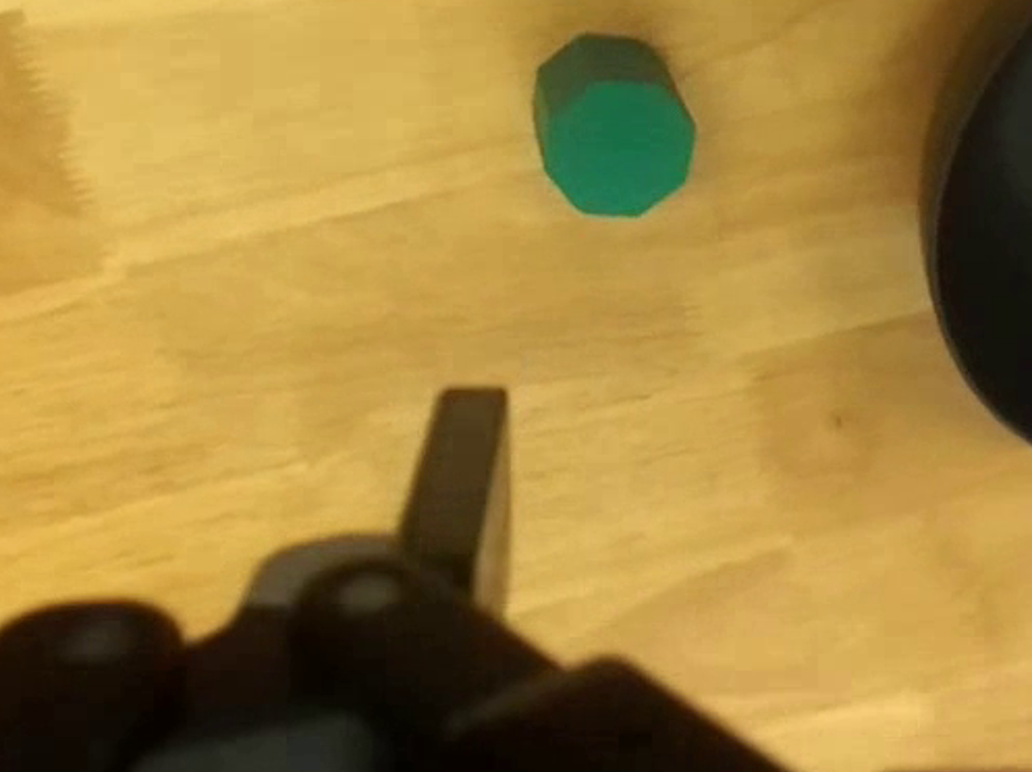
**Does the green block at x=613, y=123 measure wider than 6.5 centimeters across?
(a) Yes
(b) No**
(b)

**Quick one: depth of the green block at x=613, y=123?
(a) 61.5 centimeters
(b) 162.3 centimeters
(c) 37.9 centimeters
(d) 99.9 centimeters**
(c)

